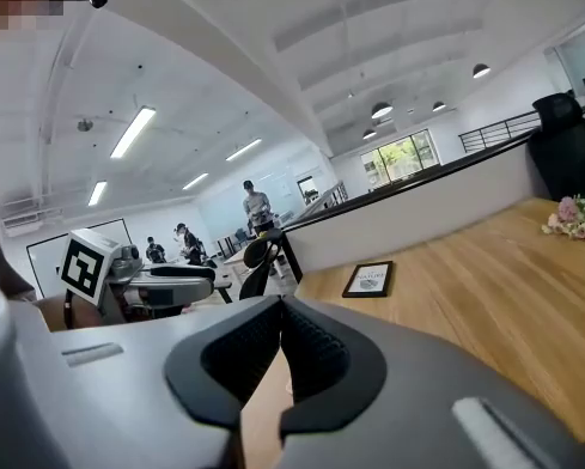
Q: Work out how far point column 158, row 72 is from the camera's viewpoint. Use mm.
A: 1714mm
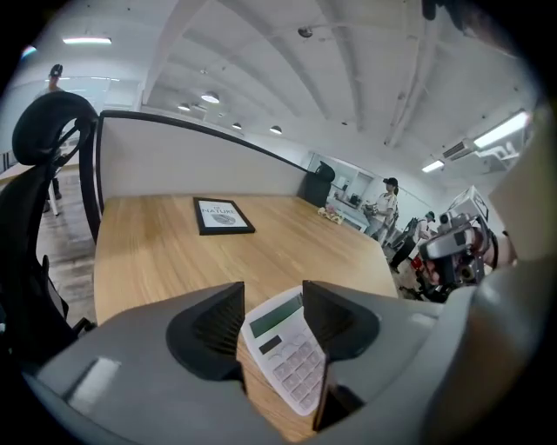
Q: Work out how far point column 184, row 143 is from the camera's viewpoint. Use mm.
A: 355mm
